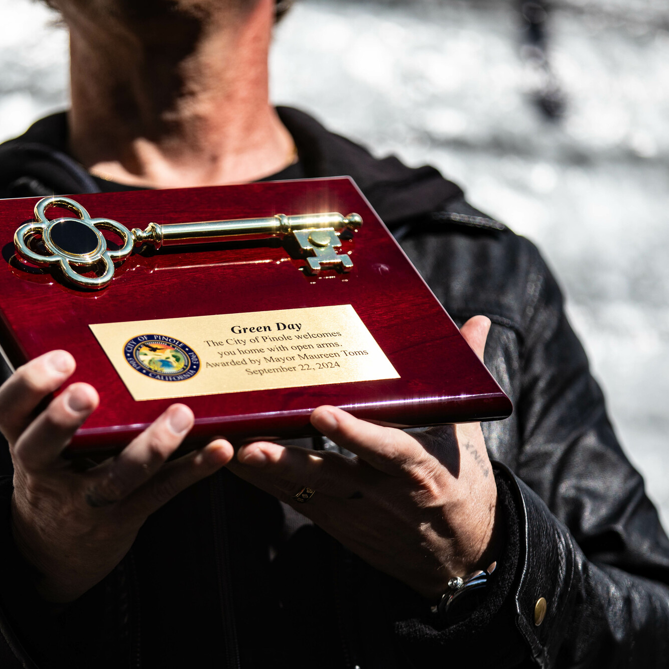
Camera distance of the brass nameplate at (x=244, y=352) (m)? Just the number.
0.689
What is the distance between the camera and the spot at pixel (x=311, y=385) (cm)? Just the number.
68.2
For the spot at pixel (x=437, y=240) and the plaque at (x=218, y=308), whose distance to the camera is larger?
spot at pixel (x=437, y=240)
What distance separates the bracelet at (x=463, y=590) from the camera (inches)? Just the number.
30.5
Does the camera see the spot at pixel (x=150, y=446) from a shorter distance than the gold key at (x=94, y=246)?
Yes
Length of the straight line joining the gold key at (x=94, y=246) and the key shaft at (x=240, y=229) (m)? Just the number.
0.091
